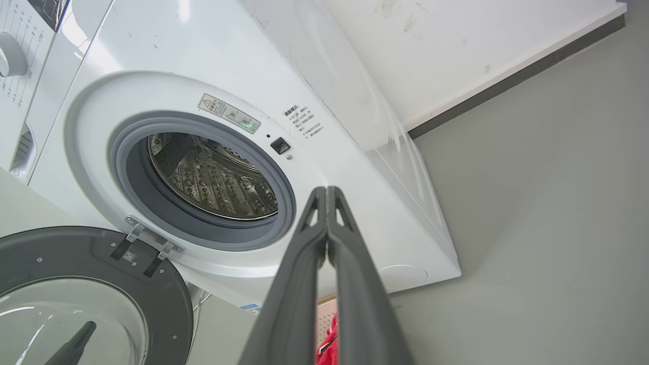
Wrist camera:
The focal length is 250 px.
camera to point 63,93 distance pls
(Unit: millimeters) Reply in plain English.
Relative to the camera, point 63,93 sits at a depth of 331mm.
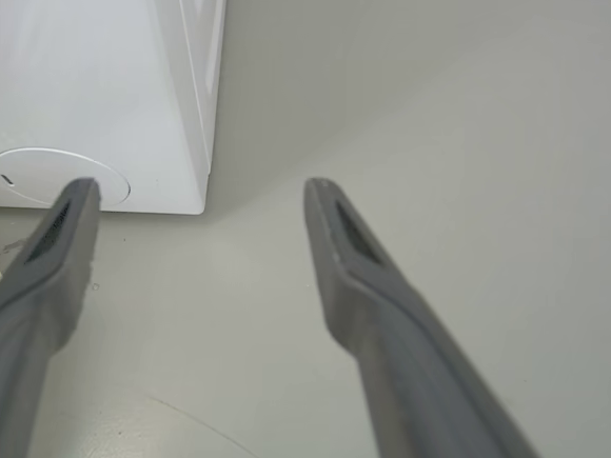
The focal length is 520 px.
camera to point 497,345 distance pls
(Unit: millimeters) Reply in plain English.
Relative to the camera, point 497,345 sits at a depth of 467mm.
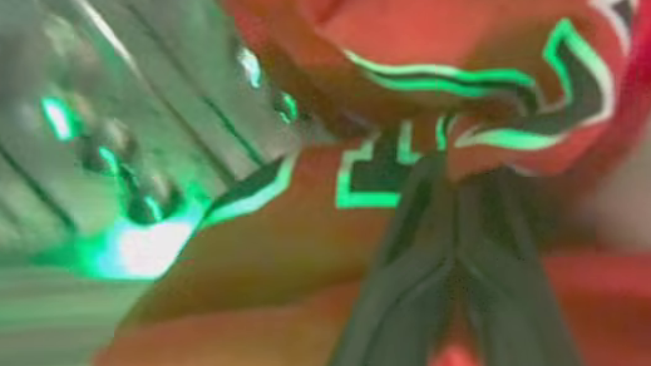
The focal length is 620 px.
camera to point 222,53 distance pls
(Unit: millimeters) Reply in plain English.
Relative to the camera, point 222,53 sits at a depth of 174mm.
